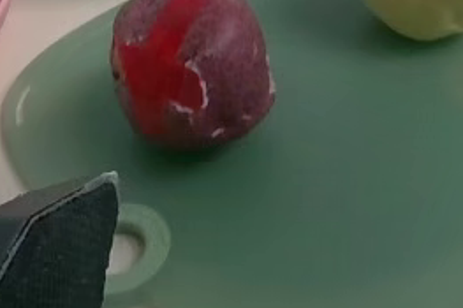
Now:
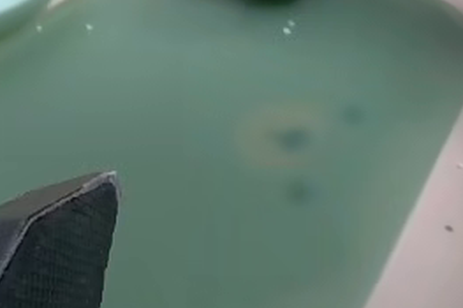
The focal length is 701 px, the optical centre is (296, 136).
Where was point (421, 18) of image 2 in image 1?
out of view
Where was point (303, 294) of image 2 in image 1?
out of view
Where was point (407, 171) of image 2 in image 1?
out of view
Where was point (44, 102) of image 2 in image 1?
[266, 13]
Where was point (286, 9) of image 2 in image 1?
out of view
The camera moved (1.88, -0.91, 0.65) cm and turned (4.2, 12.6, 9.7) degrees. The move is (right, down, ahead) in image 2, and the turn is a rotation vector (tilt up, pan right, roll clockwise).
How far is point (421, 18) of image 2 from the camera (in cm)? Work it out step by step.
Same point in image 1: out of view, so can't triangulate
Depth ≈ 36.9 cm
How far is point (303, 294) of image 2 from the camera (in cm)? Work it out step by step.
Same point in image 1: out of view, so can't triangulate
Depth ≈ 22.6 cm
